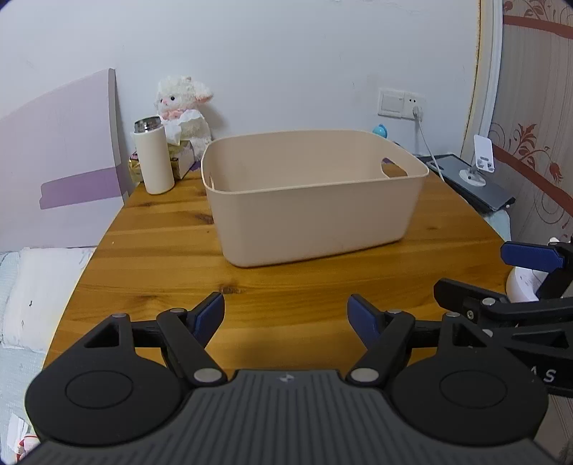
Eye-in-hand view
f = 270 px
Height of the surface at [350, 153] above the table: 76 millimeters
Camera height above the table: 245 millimeters
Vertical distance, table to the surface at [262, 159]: 73 millimeters
